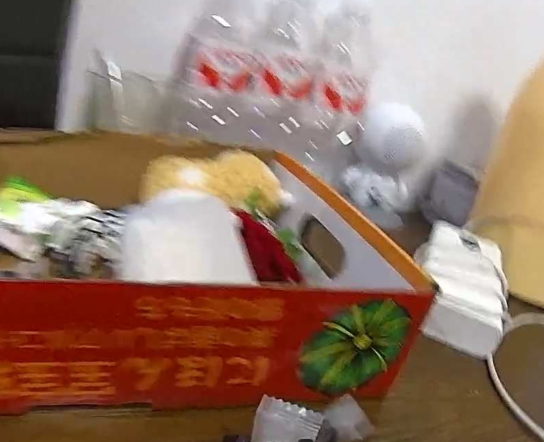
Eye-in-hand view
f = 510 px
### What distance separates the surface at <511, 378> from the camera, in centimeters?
I'd say 32.3 cm.

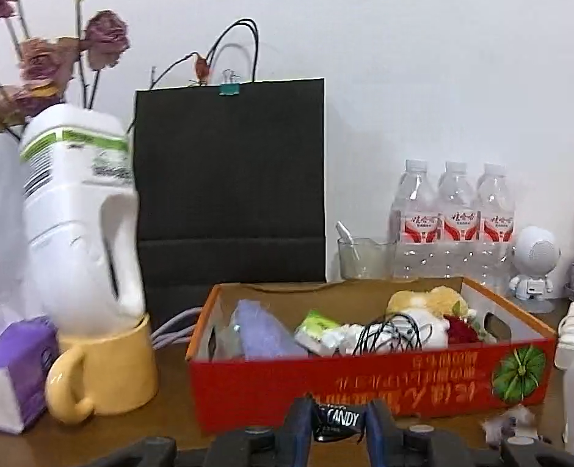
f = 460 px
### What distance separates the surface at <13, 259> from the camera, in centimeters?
I'd say 69.9 cm.

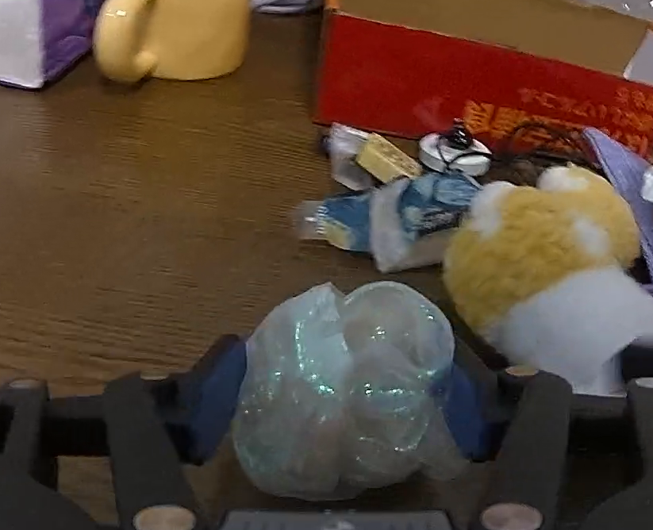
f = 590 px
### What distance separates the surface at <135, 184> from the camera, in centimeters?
I'd say 27.6 cm.

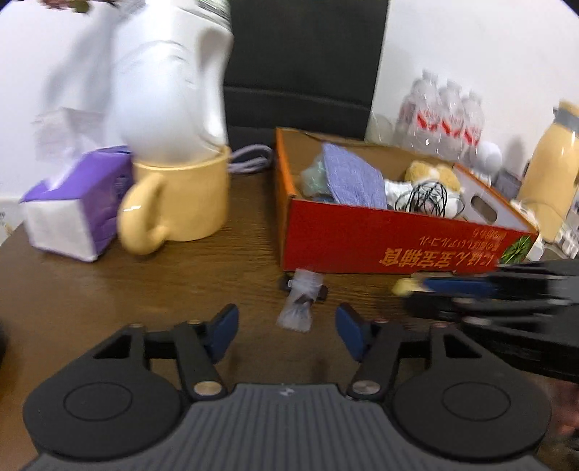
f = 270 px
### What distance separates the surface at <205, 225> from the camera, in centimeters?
I'd say 24.9 cm.

